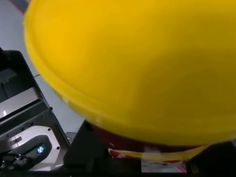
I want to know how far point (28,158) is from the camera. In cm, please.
About 52 centimetres from the camera.
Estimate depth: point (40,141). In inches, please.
The camera is 21 inches from point (40,141).
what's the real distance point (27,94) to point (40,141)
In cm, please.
It comes to 16 centimetres.
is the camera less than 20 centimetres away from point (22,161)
No.
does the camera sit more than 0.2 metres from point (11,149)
Yes.
